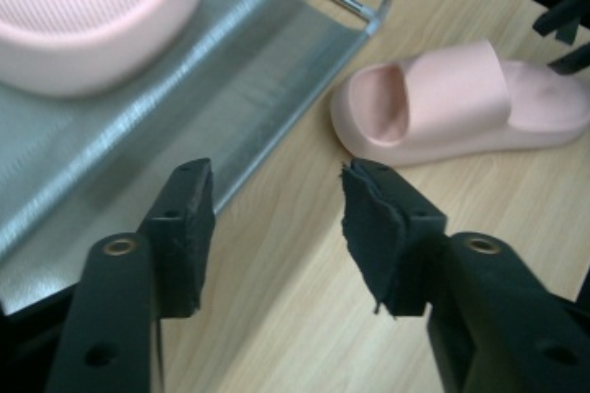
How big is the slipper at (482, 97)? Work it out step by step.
True size: about 24.8 cm
Edge pixels: (331, 117), (580, 85)
Apparent size = sqrt((580 - 331)^2 + (117 - 85)^2) = 251 px
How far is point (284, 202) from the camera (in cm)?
32.0
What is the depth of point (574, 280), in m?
0.31
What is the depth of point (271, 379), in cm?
27.0
